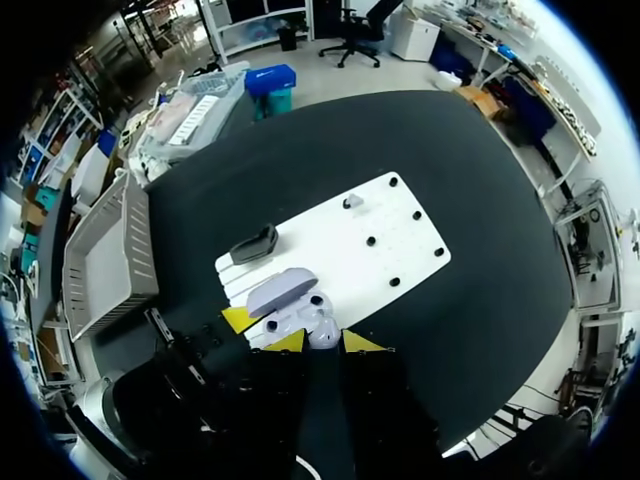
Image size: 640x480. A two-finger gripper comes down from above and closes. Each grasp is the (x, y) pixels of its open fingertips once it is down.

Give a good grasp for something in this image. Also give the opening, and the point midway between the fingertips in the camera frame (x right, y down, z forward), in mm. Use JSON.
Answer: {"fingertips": [[341, 223], [363, 192]], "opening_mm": 56, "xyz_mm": [38, -58, 274]}

